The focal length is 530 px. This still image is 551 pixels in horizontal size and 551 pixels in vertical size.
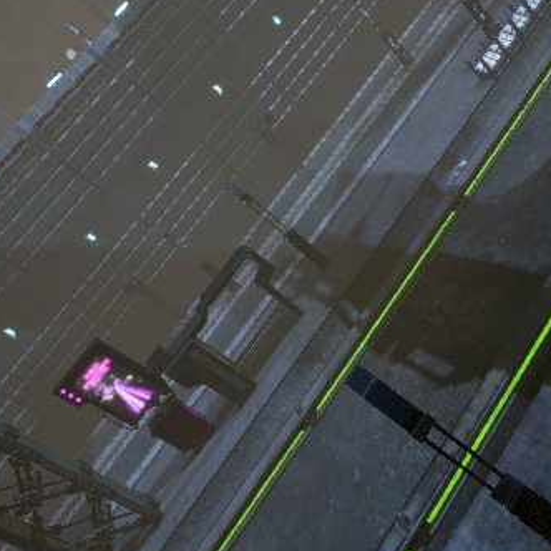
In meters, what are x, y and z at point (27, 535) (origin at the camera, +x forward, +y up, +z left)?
(20.51, -8.89, 8.50)

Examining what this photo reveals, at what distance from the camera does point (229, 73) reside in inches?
1280

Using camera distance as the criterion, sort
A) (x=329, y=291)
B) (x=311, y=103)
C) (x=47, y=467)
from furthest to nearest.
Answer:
(x=311, y=103) → (x=329, y=291) → (x=47, y=467)

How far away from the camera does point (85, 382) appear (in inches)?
814

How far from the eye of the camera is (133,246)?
32.5 metres

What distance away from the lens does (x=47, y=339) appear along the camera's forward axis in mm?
31953

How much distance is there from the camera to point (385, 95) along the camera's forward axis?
31.0 meters

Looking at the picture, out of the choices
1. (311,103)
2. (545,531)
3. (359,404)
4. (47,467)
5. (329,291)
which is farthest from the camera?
(311,103)

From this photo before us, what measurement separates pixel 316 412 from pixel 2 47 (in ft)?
197

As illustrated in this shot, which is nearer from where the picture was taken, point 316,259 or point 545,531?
point 545,531

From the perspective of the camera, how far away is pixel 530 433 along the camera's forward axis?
38.3ft

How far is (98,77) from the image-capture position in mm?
30376

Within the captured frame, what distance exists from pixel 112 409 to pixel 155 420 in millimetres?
1751

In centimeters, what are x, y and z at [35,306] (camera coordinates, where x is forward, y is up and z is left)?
(3158, -151, 1327)

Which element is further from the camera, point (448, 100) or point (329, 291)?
point (448, 100)

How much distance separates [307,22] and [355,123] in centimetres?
782

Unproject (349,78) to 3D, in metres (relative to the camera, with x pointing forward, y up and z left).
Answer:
(35.25, 13.70, -5.17)

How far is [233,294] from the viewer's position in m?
30.2

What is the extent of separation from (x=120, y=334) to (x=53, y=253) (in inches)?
240

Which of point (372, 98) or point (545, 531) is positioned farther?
point (372, 98)

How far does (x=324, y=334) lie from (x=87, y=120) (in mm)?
19014

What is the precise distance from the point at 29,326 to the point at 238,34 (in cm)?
2104

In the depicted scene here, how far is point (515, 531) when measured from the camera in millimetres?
10825
